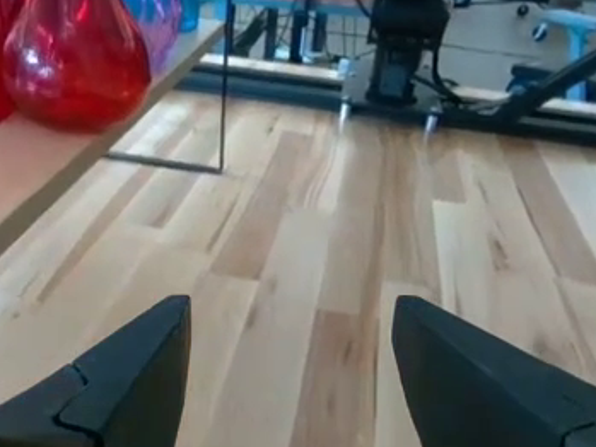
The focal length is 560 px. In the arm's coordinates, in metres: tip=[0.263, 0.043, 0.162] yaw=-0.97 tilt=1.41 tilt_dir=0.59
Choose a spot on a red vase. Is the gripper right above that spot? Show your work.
Red vase: pixel (77, 67)
Where the gripper would land: below the picture
Offset right in the picture ≈ -0.085 m
Offset up in the picture ≈ 0.157 m
Picture right, in the arm's axes = (cos(yaw), sin(yaw)) = (cos(-0.97), sin(-0.97)) = (0.565, -0.825)
Picture up, in the arm's axes = (-sin(yaw), cos(yaw)) = (0.825, 0.565)
Move = offset right * picture right + offset up * picture up = -0.085 * (0.565, -0.825) + 0.157 * (0.825, 0.565) = (0.082, 0.159) m
Target = tip + move = (0.263, 0.043) + (0.082, 0.159) = (0.345, 0.202) m
Length of the move = sqrt(0.082^2 + 0.159^2) = 0.179 m
Lined up (within 0.02 m)? 0.179 >= 0.02, so no
